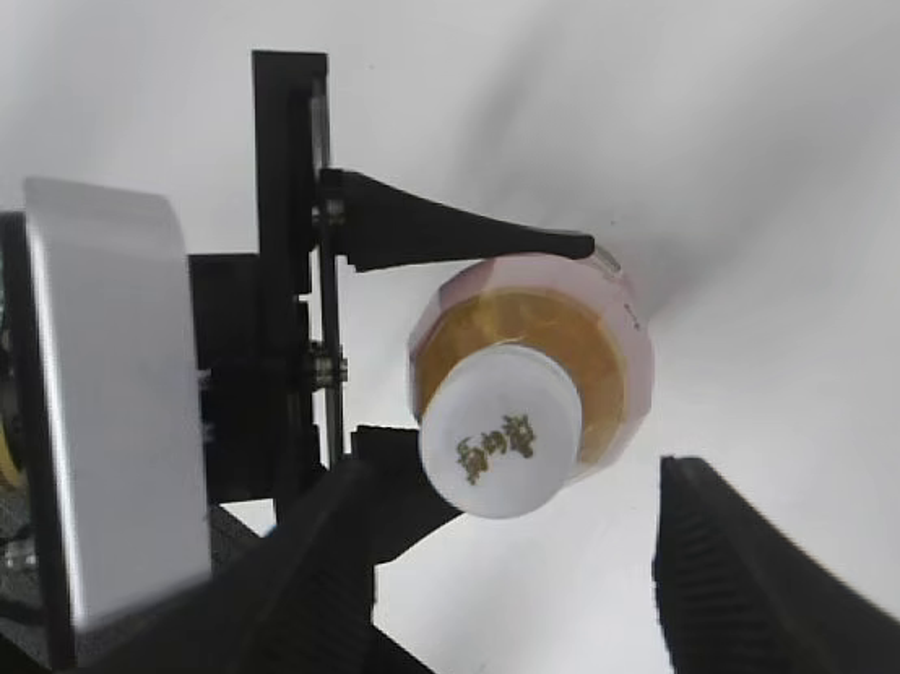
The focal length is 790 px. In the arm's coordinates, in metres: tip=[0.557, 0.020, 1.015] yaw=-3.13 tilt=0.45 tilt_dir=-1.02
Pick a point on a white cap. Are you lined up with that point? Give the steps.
White cap: at (499, 434)
Spot straight below the gripper: (557, 472)
Offset right in the image: about -0.012 m
Offset up in the image: about 0.007 m
Image right, in the arm's axes = (cos(yaw), sin(yaw)) = (cos(-3.13), sin(-3.13)) = (-1.000, -0.012)
Image up, in the arm's axes = (-sin(yaw), cos(yaw)) = (0.012, -1.000)
Move = offset right * image right + offset up * image up = -0.012 * (-1.000, -0.012) + 0.007 * (0.012, -1.000) = (0.012, -0.007) m
Goal = tip + move = (0.557, 0.020) + (0.012, -0.007) = (0.569, 0.013) m
Distance to move = sqrt(0.012^2 + (-0.007)^2) = 0.014 m
Lined up (within 0.02 m)? 0.014 < 0.02, so yes
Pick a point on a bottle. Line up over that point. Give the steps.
Bottle: at (528, 349)
Spot straight below the gripper: (557, 472)
Offset right in the image: about -0.009 m
Offset up in the image: about 0.023 m
Image right, in the arm's axes = (cos(yaw), sin(yaw)) = (cos(-3.13), sin(-3.13)) = (-1.000, -0.012)
Image up, in the arm's axes = (-sin(yaw), cos(yaw)) = (0.012, -1.000)
Move = offset right * image right + offset up * image up = -0.009 * (-1.000, -0.012) + 0.023 * (0.012, -1.000) = (0.009, -0.023) m
Goal = tip + move = (0.557, 0.020) + (0.009, -0.023) = (0.566, -0.003) m
Distance to move = sqrt(0.009^2 + (-0.023)^2) = 0.025 m
Lined up already (within 0.02 m)? 0.025 >= 0.02, so no
